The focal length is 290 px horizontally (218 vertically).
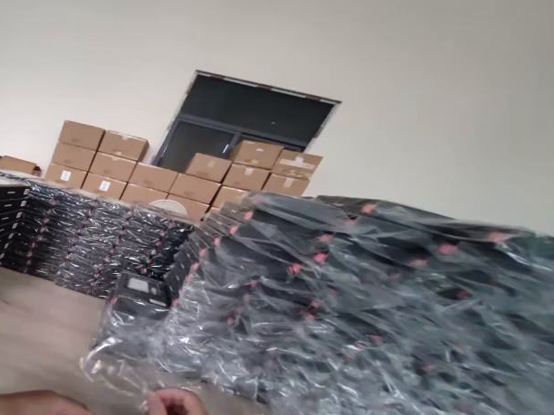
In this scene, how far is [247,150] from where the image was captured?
2.459 meters

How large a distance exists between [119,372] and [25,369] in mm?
154

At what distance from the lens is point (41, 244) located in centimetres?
58.5

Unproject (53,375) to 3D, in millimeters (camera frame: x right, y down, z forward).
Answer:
(-299, 349, 326)

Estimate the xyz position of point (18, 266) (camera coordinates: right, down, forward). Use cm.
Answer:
(-62.8, 20.2, 57.0)

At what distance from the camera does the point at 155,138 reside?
7.896 ft

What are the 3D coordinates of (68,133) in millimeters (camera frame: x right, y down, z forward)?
(-1490, -849, 1990)

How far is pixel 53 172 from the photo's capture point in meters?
2.010

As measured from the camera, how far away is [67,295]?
58.7 cm

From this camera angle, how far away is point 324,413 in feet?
1.813

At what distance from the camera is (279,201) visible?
17.66 inches

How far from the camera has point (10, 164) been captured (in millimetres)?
1978

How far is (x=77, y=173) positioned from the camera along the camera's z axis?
2.015 m
